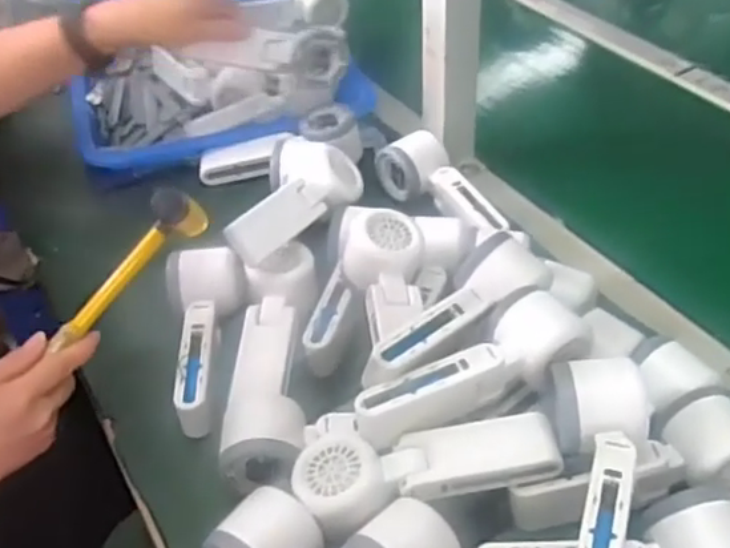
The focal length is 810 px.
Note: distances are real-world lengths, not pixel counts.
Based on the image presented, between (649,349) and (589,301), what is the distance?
0.065 meters

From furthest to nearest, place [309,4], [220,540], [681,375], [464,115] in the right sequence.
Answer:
[309,4] → [464,115] → [681,375] → [220,540]

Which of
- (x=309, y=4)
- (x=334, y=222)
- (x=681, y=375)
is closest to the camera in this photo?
(x=681, y=375)

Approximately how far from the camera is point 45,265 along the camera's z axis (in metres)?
0.746

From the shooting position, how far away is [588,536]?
43.1 centimetres

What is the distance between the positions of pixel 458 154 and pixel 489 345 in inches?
13.03

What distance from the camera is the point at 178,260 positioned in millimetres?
652

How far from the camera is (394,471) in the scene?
1.653ft

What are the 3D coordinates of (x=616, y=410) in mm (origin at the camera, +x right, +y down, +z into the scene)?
(154, 83, 494)

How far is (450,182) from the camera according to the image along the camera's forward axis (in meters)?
0.744

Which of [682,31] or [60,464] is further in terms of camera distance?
[682,31]

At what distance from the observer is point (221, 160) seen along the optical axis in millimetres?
817

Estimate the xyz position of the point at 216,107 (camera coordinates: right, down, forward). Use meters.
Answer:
(-0.165, -0.185, 0.896)

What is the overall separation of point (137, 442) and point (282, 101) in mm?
410

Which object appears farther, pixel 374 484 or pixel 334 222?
pixel 334 222

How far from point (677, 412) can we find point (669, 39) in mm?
831

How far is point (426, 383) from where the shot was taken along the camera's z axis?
0.516 meters

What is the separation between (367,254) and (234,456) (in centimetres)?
18.1

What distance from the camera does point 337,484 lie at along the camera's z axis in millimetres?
494

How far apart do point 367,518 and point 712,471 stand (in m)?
0.216

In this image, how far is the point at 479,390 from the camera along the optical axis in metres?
0.530

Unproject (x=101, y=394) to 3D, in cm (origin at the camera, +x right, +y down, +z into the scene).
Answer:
(-19.9, 9.1, 61.2)

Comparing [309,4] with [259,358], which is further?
[309,4]
